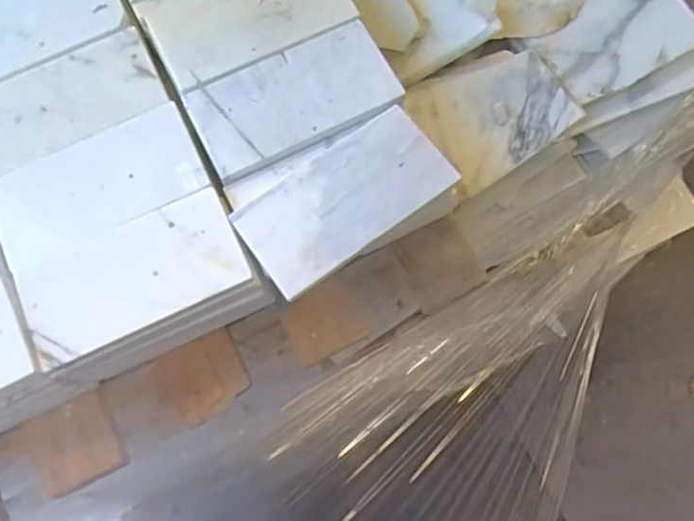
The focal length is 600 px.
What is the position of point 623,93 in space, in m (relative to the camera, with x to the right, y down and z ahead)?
(0.251, -0.151, 0.550)

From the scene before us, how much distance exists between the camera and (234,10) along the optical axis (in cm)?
47.1

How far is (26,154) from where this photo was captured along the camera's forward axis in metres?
0.437

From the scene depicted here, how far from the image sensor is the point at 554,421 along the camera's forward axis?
1.030 metres

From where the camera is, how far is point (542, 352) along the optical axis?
40.20 inches

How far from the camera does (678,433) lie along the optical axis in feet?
3.699

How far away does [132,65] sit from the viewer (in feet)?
1.511

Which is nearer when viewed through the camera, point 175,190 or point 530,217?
point 175,190

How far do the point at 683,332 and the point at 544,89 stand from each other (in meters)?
0.828

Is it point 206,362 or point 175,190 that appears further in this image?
point 206,362

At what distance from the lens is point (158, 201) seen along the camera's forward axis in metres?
0.427

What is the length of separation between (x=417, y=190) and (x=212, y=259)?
0.494 feet

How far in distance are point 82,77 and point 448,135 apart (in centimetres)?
30.5

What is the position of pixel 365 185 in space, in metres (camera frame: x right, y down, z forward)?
(0.013, -0.053, 0.428)

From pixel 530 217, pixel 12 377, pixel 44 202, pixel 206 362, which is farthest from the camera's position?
pixel 530 217

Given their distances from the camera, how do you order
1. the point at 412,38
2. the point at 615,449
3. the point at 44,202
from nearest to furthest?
the point at 44,202 → the point at 412,38 → the point at 615,449

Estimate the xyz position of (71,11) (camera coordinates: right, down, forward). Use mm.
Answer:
(-218, -196, 472)

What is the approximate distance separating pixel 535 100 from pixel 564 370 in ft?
2.023

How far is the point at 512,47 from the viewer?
1.869 feet

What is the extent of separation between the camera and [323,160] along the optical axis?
436 mm

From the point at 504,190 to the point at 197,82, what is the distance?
29.2 cm

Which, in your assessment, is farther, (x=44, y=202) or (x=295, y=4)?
(x=295, y=4)

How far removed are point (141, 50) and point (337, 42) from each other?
0.502 feet
